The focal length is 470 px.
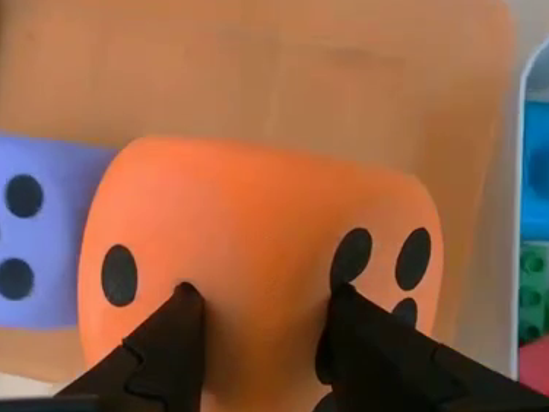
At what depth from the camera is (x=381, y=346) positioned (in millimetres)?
75

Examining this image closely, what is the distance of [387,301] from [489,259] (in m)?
0.10

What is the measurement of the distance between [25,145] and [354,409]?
151 millimetres

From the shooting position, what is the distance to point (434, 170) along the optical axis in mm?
250

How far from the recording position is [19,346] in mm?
196

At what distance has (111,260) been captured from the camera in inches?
4.58

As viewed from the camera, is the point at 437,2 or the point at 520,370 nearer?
the point at 520,370

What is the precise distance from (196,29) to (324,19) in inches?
2.62

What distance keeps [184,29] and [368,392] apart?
0.716 ft

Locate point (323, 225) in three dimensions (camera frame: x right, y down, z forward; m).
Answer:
(0.009, 0.004, 0.094)

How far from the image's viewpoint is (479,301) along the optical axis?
20.0cm

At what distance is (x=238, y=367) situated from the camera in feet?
0.29

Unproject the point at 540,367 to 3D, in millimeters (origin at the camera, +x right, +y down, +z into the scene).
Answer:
(105, 64, 198)

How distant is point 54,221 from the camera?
0.561ft

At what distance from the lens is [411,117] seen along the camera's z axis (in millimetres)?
250

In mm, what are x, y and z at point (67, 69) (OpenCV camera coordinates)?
(-113, -75, 248)

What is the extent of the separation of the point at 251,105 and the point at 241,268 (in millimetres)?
173

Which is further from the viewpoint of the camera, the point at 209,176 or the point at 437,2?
the point at 437,2

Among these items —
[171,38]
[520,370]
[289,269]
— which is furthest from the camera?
[171,38]

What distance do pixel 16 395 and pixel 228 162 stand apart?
0.24 meters

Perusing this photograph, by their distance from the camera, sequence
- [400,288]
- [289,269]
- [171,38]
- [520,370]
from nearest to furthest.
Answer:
1. [289,269]
2. [400,288]
3. [520,370]
4. [171,38]

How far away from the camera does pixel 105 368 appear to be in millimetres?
64

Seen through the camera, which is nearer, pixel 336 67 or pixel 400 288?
pixel 400 288
